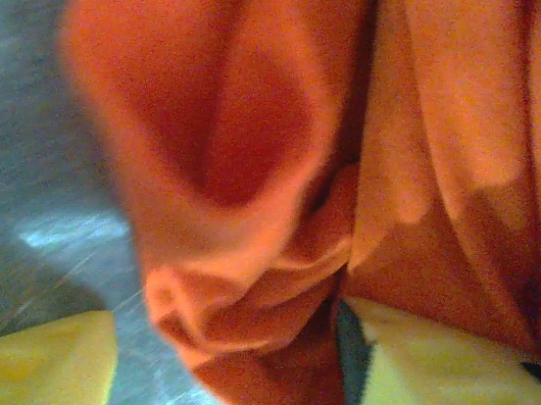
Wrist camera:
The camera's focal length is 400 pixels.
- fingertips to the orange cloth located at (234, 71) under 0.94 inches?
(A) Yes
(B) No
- B
